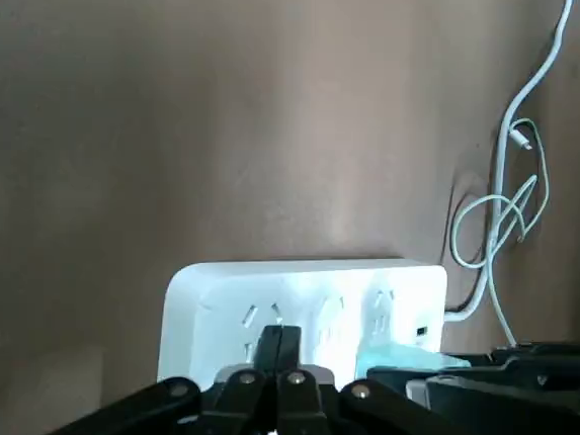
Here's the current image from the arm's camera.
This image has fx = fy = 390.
Is pixel (489,182) less than 30 cm from the camera? Yes or no?
No.
Which is farther from the spot the photo was taken from, pixel (468,390) or pixel (324,127)?
pixel (324,127)
Quick one: depth of pixel (183,255)? Give it in cm. Digits only.
16.4
Where along the depth axis is pixel (192,222), counting from the camera? Give it in cm. Digits only.
16.6
Judge whether pixel (244,394) lies more than 6.1 cm away from the camera. Yes or no?
Yes.
Let me know the depth of pixel (383,400). Give it in cm. Digits only.
9.7
How long would a straight line from pixel (468,390) to pixel (244,394) be? Give it in cm. Digits only.
9.6
